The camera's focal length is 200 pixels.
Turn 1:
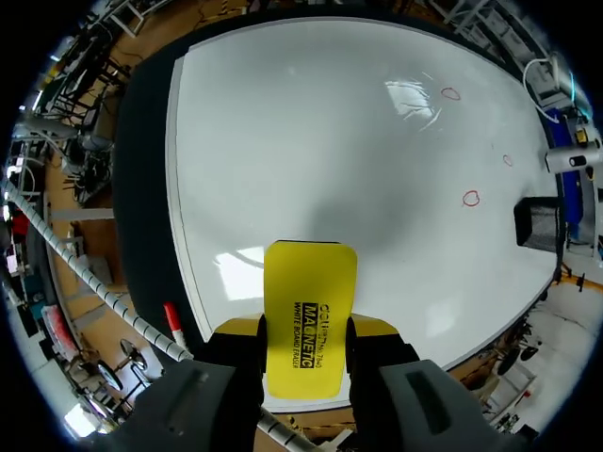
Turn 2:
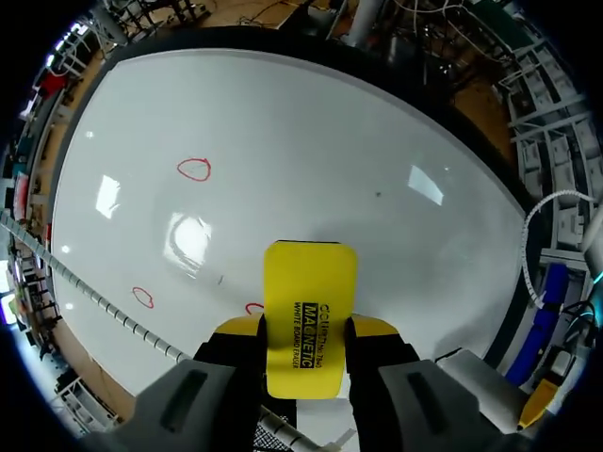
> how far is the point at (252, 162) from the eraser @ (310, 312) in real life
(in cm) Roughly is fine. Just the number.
13
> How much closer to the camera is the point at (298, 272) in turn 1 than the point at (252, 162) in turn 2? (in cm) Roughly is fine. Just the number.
7
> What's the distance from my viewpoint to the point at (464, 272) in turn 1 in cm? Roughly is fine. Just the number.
19
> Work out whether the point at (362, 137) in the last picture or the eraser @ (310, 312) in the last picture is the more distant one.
point at (362, 137) in the last picture
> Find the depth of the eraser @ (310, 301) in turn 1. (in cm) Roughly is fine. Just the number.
9
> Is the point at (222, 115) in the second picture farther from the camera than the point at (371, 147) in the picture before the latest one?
No.
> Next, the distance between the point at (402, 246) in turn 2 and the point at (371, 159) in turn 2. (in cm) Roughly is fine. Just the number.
9
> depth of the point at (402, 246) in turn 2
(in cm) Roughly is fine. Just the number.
17
